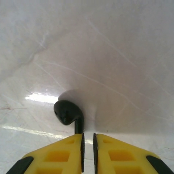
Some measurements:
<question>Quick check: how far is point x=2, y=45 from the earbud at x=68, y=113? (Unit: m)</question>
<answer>0.055 m</answer>
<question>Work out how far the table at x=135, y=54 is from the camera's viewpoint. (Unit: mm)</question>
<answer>75 mm</answer>
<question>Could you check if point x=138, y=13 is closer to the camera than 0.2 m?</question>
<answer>yes</answer>
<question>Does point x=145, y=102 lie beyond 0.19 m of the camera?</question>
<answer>no</answer>
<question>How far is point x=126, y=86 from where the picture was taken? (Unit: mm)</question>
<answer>83 mm</answer>
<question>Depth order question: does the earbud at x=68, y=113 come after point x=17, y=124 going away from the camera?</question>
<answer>no</answer>
